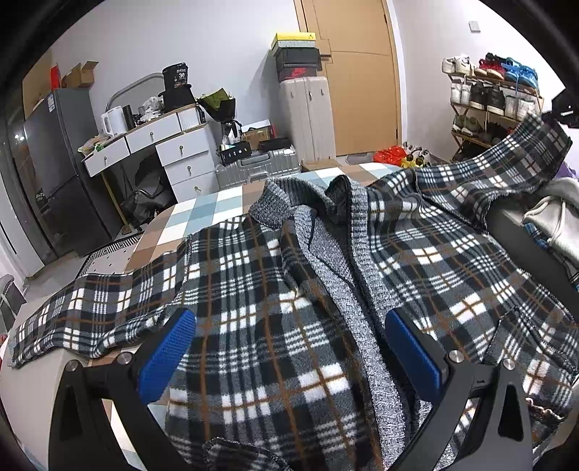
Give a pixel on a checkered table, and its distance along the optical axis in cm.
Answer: (203, 214), 41.7 centimetres
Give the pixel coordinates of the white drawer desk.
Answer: (185, 148)
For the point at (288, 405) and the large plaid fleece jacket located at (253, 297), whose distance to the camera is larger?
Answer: the large plaid fleece jacket located at (253, 297)
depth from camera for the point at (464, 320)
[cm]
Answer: approx. 15.0 centimetres
